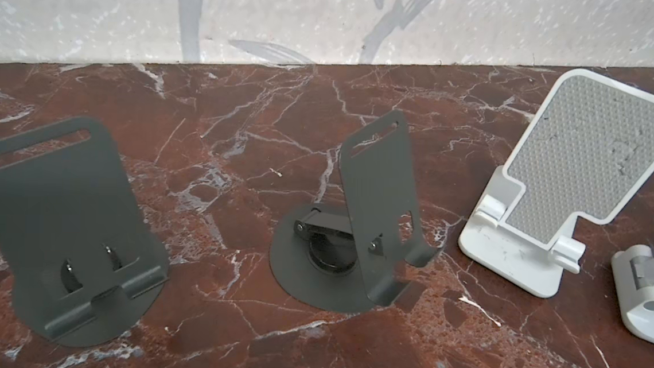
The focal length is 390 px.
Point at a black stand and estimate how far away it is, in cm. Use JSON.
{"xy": [85, 255], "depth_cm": 18.2}
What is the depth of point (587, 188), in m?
0.23
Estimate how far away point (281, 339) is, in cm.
21.9
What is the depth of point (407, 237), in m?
0.23
